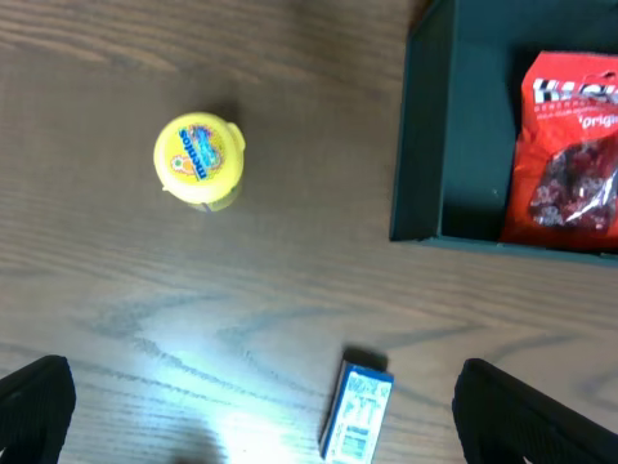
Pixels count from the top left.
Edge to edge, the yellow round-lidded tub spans 6 centimetres.
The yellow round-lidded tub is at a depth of 26 centimetres.
